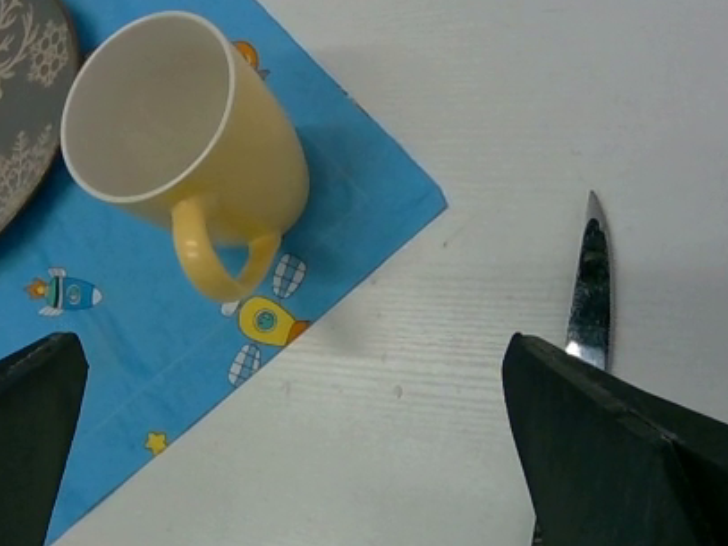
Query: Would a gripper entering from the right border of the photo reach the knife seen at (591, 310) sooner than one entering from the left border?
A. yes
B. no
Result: A. yes
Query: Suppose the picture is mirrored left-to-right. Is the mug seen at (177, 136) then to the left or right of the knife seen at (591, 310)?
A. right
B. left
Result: A. right
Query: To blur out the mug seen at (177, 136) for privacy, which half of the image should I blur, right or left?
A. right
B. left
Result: B. left
